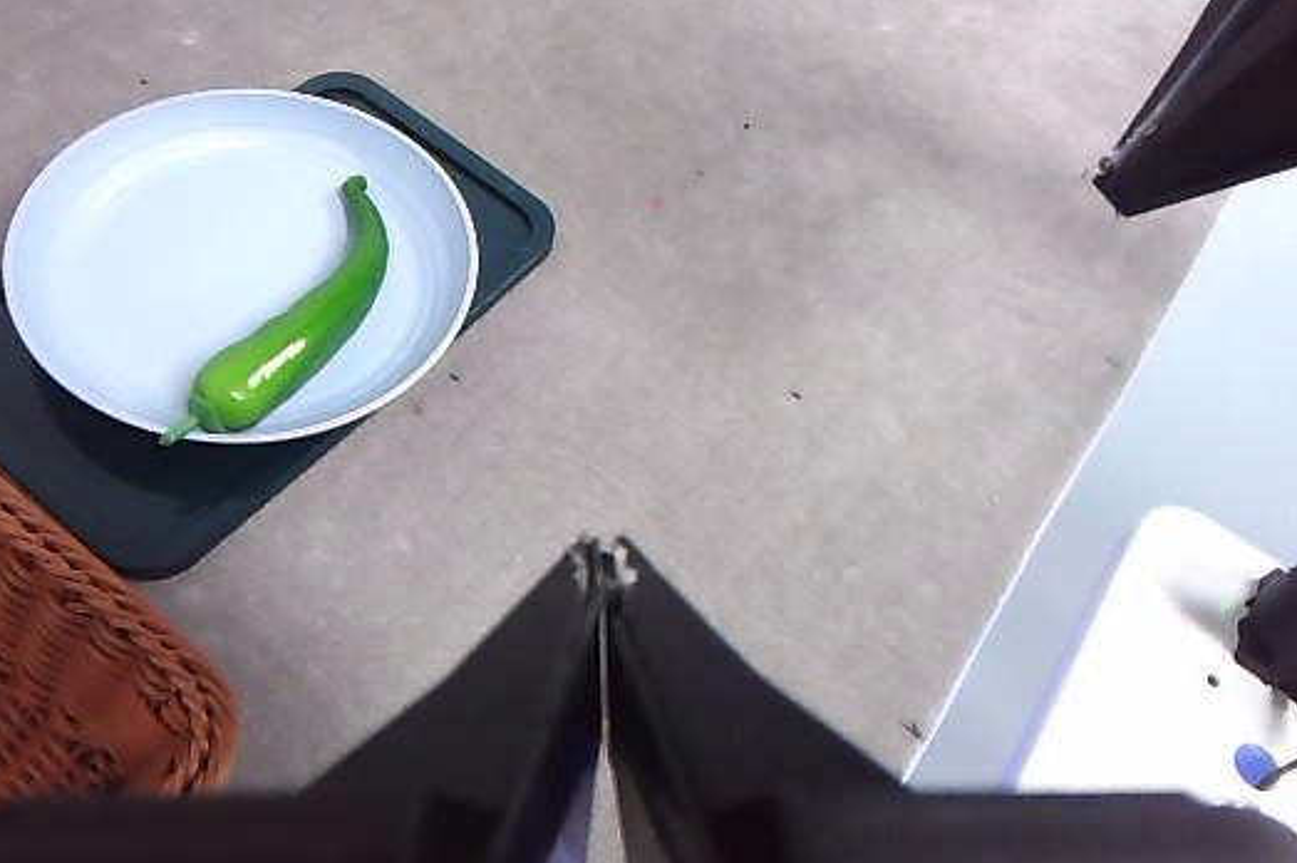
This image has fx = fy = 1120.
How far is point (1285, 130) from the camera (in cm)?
26.5
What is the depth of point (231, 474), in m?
0.468
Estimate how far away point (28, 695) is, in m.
0.397
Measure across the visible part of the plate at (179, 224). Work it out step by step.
True span ≈ 20.0 cm
Edge pixels: (3, 266), (477, 266)
Apparent span = 477 − 3 = 474 px
